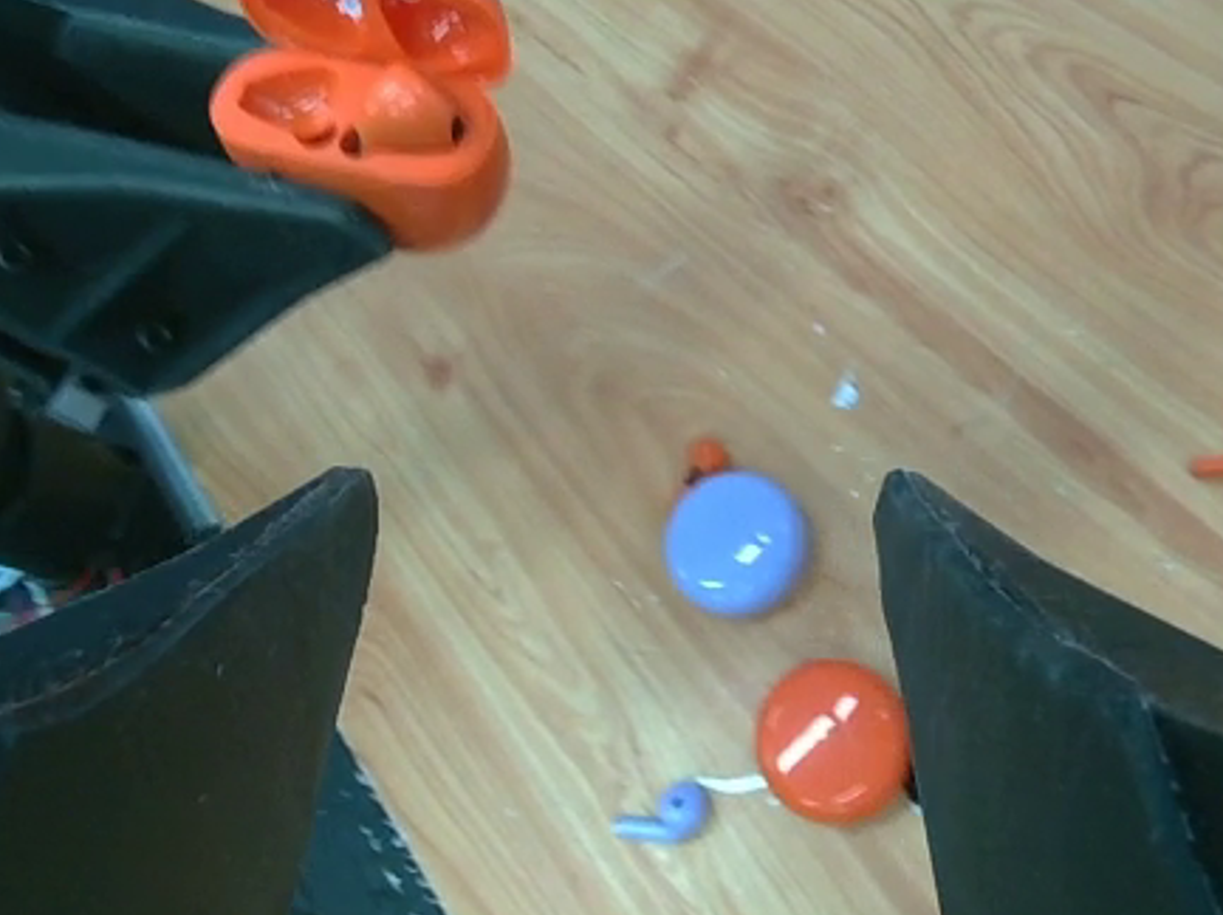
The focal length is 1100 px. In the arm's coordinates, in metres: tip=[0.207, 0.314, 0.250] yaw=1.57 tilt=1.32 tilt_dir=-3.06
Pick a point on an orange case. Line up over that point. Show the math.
Orange case: pixel (368, 108)
Where the gripper would land: (874, 709)
Gap right in the image: about -0.035 m
Gap up in the image: about 0.061 m
Image right, in the arm's axes = (cos(yaw), sin(yaw)) = (cos(1.57), sin(1.57)) = (0.001, 1.000)
Image up, in the arm's axes = (-sin(yaw), cos(yaw)) = (-1.000, 0.001)
Move = gap right * image right + gap up * image up = -0.035 * (0.001, 1.000) + 0.061 * (-1.000, 0.001) = (-0.061, -0.035) m
Goal = tip + move = (0.207, 0.314) + (-0.061, -0.035) = (0.146, 0.279) m
Length of the move = sqrt((-0.061)^2 + (-0.035)^2) = 0.070 m
Lined up before moving (within 0.02 m)? 0.070 >= 0.02, so no
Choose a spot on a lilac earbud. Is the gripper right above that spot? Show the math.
Lilac earbud: pixel (682, 817)
Where the gripper would land: (874, 709)
Gap right in the image: about -0.067 m
Gap up in the image: about -0.029 m
Image right, in the arm's axes = (cos(yaw), sin(yaw)) = (cos(1.57), sin(1.57)) = (0.001, 1.000)
Image up, in the arm's axes = (-sin(yaw), cos(yaw)) = (-1.000, 0.001)
Move = gap right * image right + gap up * image up = -0.067 * (0.001, 1.000) + (-0.029) * (-1.000, 0.001) = (0.029, -0.067) m
Goal = tip + move = (0.207, 0.314) + (0.029, -0.067) = (0.236, 0.247) m
Length of the move = sqrt(0.029^2 + (-0.067)^2) = 0.073 m
Lined up (within 0.02 m)? 0.073 >= 0.02, so no
